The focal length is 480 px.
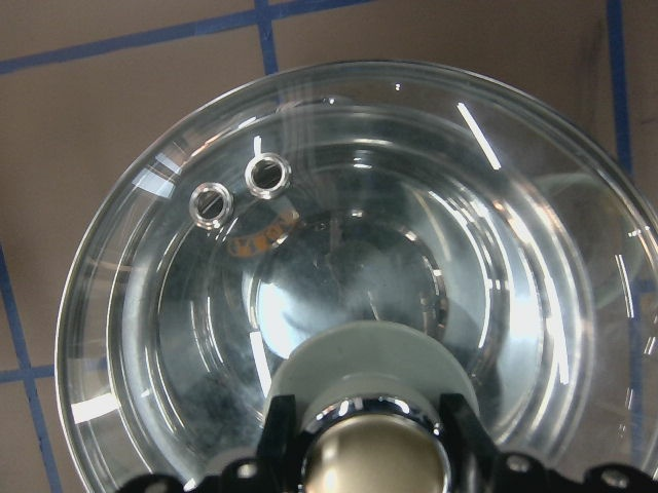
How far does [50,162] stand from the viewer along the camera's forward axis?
348 mm

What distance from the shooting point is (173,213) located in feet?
0.688

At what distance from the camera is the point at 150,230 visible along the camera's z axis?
0.207 meters

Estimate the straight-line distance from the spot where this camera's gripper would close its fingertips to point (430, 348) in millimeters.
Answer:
32

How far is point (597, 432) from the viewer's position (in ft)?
0.684

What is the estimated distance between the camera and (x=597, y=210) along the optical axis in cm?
19.4

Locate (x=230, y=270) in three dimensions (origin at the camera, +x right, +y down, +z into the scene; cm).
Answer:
(-5.1, 1.3, 23.3)

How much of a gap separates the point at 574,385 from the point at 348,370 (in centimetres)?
12.3

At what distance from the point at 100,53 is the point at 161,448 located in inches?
10.77

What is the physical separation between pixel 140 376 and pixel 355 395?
0.391ft

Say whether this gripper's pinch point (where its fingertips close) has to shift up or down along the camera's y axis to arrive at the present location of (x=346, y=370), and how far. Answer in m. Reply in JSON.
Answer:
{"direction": "up", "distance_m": 0.019}

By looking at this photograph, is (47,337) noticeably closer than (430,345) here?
No

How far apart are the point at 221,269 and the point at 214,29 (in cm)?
19.1

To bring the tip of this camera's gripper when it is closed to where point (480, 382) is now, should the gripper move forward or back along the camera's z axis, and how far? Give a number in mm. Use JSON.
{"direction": "forward", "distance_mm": 76}

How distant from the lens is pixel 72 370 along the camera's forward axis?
196mm

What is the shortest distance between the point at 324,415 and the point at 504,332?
0.435ft

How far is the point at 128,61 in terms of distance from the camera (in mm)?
335

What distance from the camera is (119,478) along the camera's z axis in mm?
195

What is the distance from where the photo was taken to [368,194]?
0.739 ft

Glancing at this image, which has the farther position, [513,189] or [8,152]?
[8,152]

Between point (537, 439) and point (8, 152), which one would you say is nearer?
point (537, 439)

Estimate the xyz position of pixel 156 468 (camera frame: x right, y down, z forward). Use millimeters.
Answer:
(-77, 97, 203)

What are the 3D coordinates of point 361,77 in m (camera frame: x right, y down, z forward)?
(0.011, -0.069, 0.197)

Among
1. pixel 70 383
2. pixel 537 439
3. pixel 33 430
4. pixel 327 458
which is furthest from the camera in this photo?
pixel 33 430

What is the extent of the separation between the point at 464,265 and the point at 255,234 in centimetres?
10.3

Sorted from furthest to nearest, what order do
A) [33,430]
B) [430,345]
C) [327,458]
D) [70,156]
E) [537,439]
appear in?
[33,430] → [70,156] → [537,439] → [430,345] → [327,458]

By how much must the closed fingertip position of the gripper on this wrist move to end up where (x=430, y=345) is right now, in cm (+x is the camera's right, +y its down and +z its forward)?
(2.1, -2.5, 0.2)
